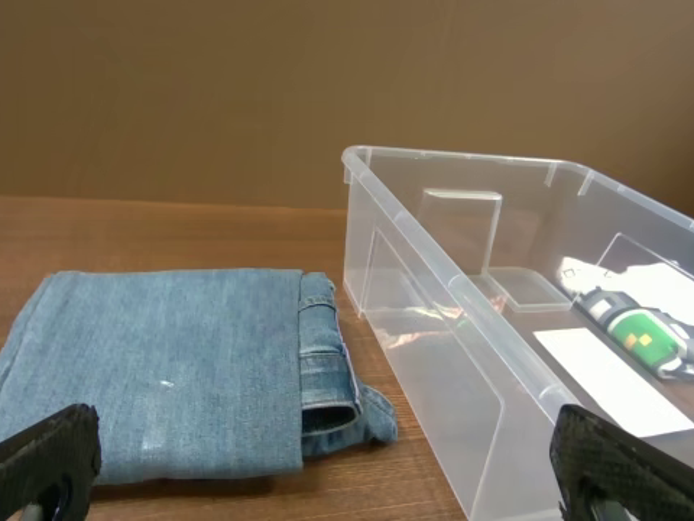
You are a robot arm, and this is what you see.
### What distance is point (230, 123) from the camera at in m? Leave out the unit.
0.56

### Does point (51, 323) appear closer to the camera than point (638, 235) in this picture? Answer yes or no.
Yes

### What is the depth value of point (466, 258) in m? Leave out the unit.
0.52

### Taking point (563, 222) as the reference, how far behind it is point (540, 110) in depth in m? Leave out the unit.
0.11

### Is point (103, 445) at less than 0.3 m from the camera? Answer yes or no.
Yes

